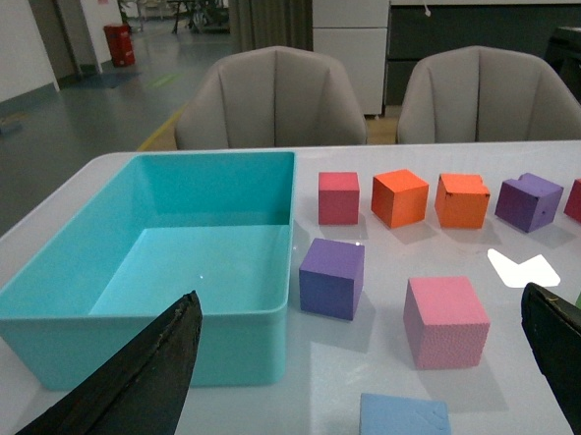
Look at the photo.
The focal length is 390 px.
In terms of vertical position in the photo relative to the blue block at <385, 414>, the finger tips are further up.
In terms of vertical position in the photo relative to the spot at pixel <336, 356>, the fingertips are further up.
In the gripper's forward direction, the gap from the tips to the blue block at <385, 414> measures 8 cm.
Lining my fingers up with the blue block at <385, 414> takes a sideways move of 4 cm to the right.
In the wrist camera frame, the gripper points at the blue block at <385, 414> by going down.
